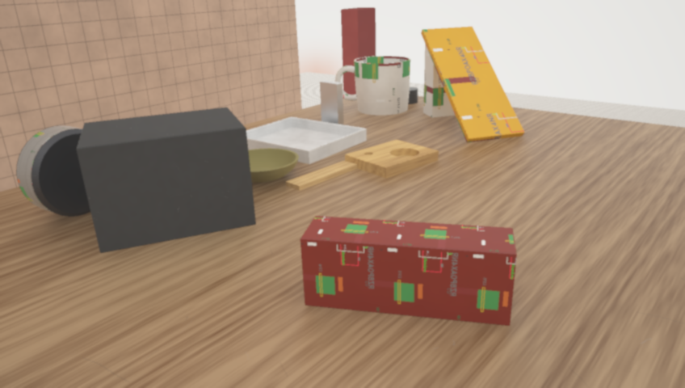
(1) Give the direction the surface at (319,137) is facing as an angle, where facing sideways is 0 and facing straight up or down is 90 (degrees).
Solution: 90
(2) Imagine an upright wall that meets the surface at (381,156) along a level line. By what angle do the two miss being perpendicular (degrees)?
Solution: 0
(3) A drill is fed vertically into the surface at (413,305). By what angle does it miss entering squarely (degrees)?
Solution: 90
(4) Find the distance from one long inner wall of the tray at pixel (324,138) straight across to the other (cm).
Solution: 11.6
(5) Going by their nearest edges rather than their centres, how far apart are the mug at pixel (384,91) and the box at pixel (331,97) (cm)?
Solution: 10.1
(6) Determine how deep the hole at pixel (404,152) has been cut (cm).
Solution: 0.9
